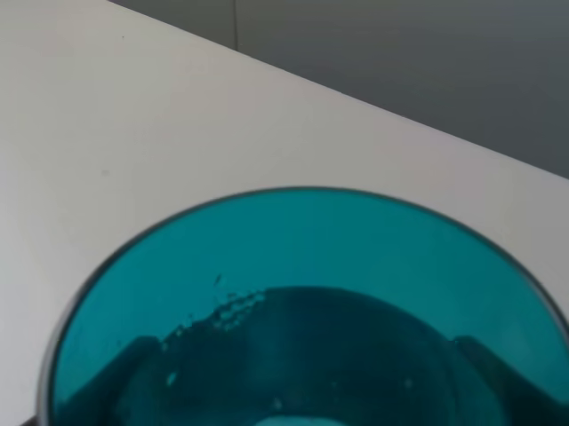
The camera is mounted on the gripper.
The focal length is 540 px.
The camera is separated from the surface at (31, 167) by 316 millimeters.
